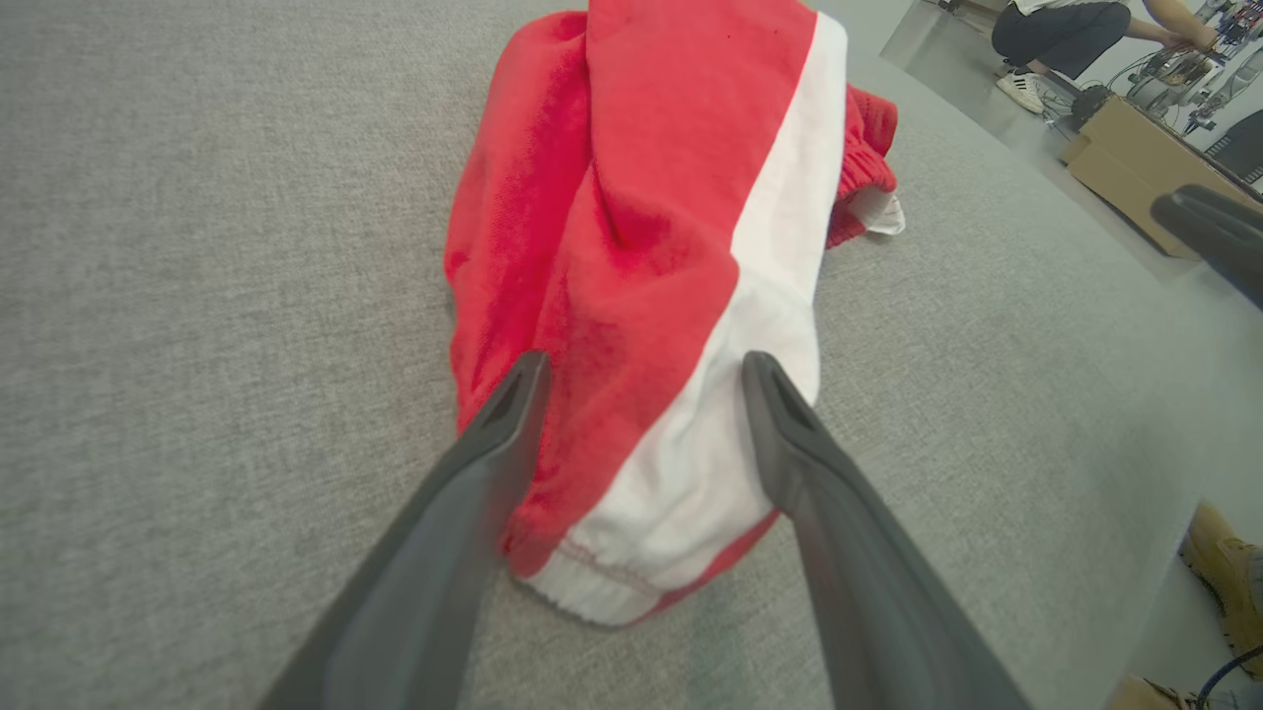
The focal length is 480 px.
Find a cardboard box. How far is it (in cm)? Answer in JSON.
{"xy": [1129, 159], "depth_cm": 172.3}
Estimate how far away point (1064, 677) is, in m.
0.142
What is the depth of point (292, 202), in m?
0.130
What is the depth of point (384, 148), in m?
0.153
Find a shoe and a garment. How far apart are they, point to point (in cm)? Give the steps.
Shoe: pixel (1014, 85), depth ≈ 244.7 cm
Garment: pixel (655, 188), depth ≈ 12.1 cm
Offset across the image ≈ 239.5 cm
Depth offset = 244.7 - 12.1 = 232.6 cm
Total distance = √(offset across the image² + depth offset²) = √(239.5² + 232.6²) = 333.9 cm
